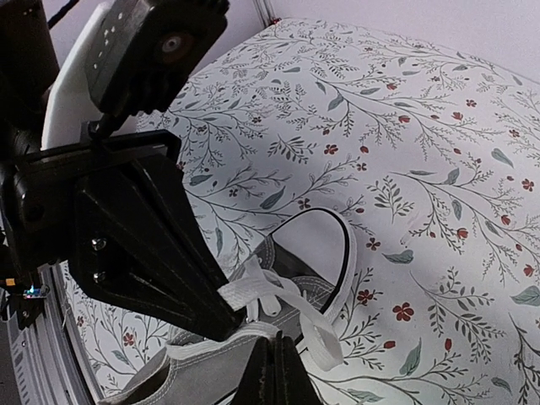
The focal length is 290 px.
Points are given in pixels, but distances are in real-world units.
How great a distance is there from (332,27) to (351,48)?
122mm

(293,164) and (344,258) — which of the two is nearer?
(344,258)

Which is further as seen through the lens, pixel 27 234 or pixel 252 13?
pixel 252 13

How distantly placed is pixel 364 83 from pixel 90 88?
387 mm

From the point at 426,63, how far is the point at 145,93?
17.65 inches

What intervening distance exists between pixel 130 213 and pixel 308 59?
18.21 inches

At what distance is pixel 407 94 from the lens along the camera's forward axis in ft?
1.135

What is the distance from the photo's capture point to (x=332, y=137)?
33.8 centimetres

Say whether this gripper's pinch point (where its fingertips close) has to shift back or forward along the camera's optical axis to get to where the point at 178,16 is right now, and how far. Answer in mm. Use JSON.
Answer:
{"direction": "back", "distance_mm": 22}

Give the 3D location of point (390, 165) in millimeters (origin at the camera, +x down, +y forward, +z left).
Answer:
(-38, 291, -128)

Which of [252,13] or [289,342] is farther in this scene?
[252,13]

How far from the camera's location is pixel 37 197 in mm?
78

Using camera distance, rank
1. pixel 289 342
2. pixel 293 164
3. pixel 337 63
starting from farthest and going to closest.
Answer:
pixel 337 63 → pixel 293 164 → pixel 289 342

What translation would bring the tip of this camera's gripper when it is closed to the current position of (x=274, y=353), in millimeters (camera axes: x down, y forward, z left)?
(-5, -12, 0)

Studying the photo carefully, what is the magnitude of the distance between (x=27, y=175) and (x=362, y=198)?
10.59 inches

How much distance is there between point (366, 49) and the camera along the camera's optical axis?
0.441 metres

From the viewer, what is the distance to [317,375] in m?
0.197

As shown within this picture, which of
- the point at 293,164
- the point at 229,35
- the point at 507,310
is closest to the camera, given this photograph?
the point at 507,310

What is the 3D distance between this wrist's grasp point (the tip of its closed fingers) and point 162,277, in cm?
4.8

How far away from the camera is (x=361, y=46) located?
0.449 metres

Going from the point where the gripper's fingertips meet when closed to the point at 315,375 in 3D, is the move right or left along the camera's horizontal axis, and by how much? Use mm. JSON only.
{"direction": "right", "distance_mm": 33}

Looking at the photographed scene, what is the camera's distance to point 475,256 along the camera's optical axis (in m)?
0.209

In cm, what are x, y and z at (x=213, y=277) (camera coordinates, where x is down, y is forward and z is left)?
(2.9, 10.6, 2.2)

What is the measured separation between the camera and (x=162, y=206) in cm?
11.1

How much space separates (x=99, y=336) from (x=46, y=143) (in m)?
0.270

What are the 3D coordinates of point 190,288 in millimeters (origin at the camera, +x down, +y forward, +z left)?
(31, 97, 29)

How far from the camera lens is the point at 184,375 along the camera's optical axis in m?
0.168
